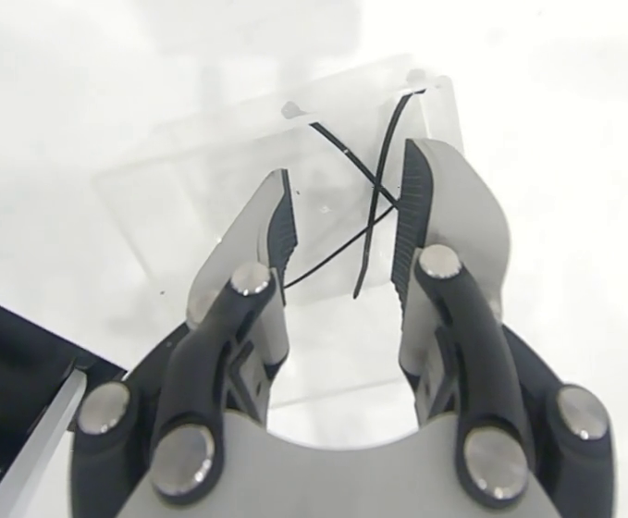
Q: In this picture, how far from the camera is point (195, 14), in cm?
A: 11.6 cm
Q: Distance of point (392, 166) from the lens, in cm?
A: 13.9 cm
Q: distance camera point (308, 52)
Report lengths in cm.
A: 12.0 cm
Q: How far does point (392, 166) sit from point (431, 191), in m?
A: 0.046 m
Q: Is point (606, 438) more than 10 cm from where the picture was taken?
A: no
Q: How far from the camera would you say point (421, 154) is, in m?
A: 0.104 m
